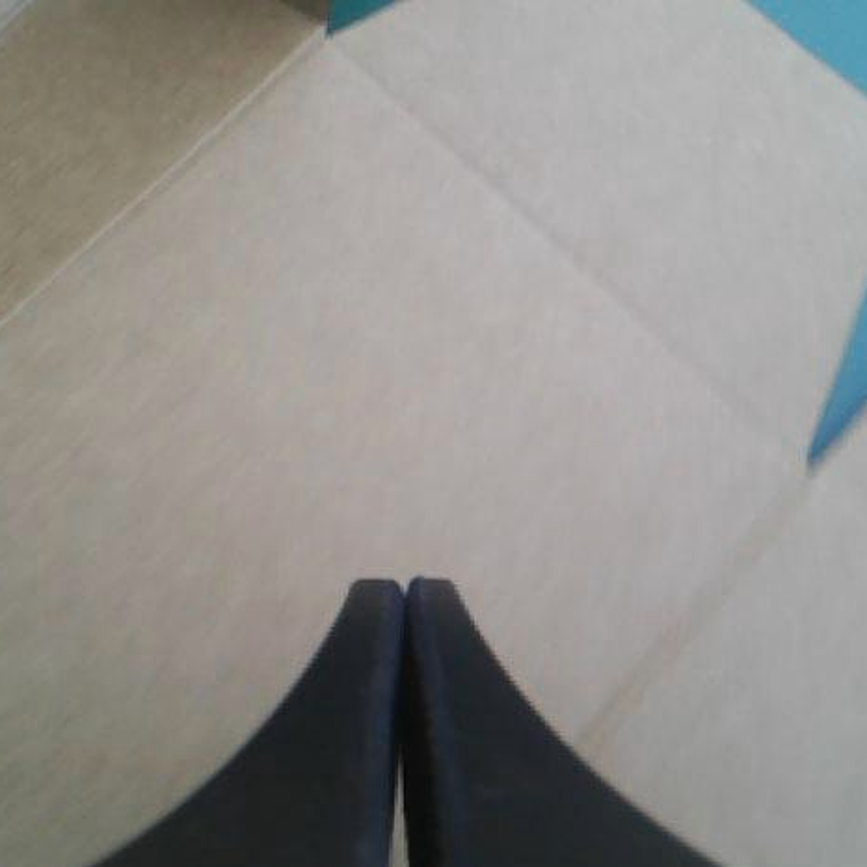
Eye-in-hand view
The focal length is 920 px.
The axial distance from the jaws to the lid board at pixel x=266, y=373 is 16.2 centimetres.
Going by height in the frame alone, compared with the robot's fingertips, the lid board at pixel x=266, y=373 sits higher.
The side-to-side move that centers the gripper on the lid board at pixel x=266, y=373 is 4.0 centimetres left.
